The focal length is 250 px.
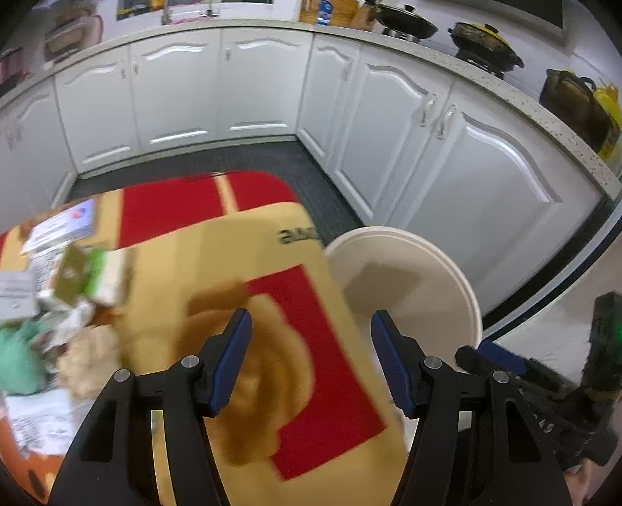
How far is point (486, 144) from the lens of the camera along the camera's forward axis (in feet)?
1.40

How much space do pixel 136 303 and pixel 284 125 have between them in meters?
1.41

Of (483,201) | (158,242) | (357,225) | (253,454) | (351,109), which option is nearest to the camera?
(253,454)

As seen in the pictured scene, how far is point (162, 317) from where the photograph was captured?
0.17 m

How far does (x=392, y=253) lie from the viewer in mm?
406

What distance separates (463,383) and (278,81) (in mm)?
1426

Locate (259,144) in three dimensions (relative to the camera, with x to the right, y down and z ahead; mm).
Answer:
(-307, -656, 1364)

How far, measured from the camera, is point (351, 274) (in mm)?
433

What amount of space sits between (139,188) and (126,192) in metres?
0.02

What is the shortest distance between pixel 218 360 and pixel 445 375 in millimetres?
78

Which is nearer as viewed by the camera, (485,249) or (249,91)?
(485,249)

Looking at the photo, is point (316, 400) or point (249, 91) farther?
point (249, 91)

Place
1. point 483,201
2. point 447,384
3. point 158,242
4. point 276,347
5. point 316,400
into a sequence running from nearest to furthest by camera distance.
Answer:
point 447,384, point 316,400, point 276,347, point 158,242, point 483,201

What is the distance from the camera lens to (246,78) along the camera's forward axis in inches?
39.73

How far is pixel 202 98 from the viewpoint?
99.8cm

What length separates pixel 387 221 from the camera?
0.85 m

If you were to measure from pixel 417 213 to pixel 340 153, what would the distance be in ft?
1.64

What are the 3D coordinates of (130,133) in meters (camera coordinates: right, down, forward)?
(-0.961, -0.641, 0.936)

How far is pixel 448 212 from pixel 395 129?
321mm

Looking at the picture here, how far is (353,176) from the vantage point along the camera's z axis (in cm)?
98.5

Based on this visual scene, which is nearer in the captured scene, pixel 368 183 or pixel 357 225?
pixel 368 183

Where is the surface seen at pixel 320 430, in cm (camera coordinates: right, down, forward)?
(0.7, 12.4, 14.1)

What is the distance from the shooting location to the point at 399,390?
0.238 ft
